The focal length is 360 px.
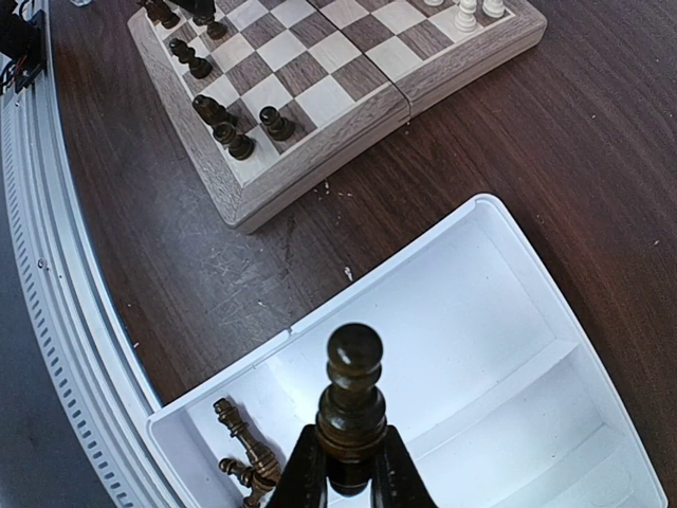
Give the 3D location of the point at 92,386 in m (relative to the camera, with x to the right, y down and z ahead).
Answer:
(-0.225, 0.121, 0.251)

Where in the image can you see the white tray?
[497, 243]

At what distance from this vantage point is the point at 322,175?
0.235 meters

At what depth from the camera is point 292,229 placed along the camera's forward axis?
24.2 centimetres

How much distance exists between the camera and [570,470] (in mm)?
174

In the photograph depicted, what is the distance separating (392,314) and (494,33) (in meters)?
0.212

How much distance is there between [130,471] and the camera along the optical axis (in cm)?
23.7

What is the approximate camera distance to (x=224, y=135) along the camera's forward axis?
0.665 feet

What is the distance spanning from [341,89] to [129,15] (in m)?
0.327

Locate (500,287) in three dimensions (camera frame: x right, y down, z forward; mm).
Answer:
(99, 23, 212)

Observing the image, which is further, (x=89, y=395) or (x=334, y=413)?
(x=89, y=395)

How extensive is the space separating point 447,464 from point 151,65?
1.292ft

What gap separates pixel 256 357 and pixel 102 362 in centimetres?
18.0

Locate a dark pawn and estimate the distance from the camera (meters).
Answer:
[354, 386], 0.064 meters

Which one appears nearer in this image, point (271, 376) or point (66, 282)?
point (271, 376)

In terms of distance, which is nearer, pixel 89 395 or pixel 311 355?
pixel 311 355

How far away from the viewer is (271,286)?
240 millimetres

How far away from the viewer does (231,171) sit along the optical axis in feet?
0.751

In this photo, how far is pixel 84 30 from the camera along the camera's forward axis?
0.333m
